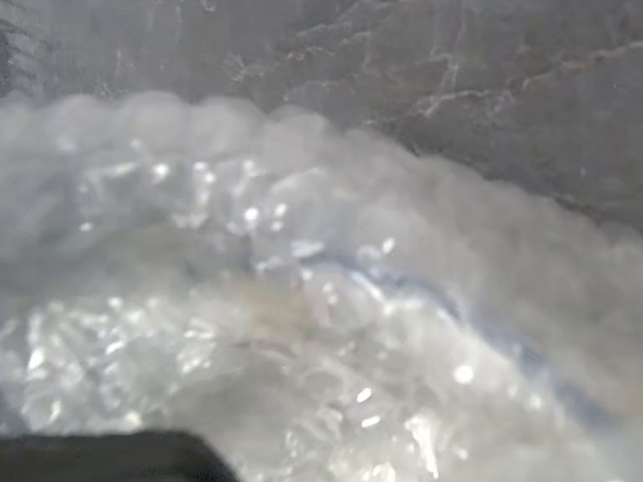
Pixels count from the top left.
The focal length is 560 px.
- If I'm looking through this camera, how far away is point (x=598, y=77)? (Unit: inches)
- approximately 3.7 in
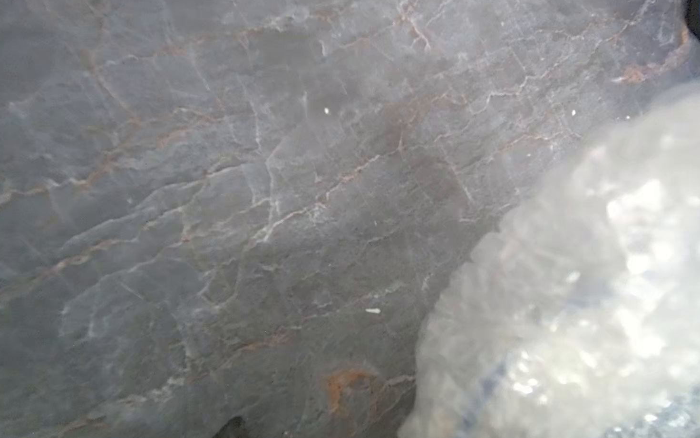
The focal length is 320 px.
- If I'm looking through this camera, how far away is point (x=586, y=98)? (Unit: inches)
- approximately 6.7 in
